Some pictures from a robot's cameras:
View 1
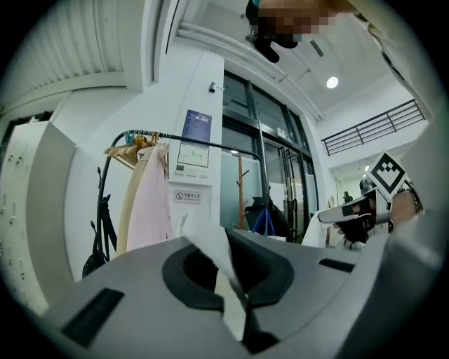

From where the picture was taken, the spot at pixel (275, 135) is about 2.21 meters away.
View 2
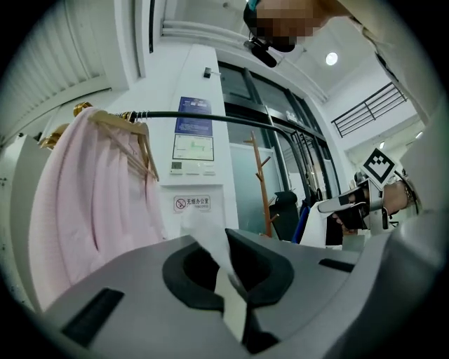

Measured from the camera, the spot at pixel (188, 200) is 0.69 meters away.
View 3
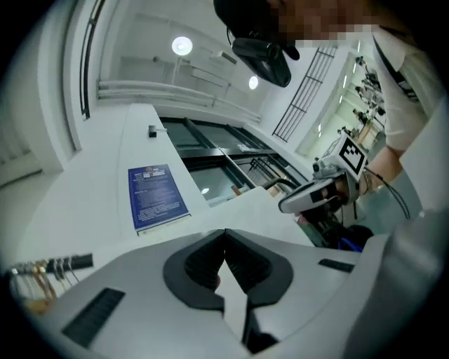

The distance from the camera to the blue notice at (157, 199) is 0.56 meters.
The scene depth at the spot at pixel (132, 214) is 0.43 meters.
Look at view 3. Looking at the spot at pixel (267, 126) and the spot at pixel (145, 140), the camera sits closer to the spot at pixel (145, 140).
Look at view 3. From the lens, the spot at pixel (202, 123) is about 3.25 meters away.
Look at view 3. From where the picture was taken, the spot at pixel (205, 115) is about 3.10 meters away.
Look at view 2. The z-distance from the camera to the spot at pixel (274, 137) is 1.56 meters.
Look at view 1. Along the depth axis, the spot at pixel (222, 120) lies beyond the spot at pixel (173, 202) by 0.89 meters.
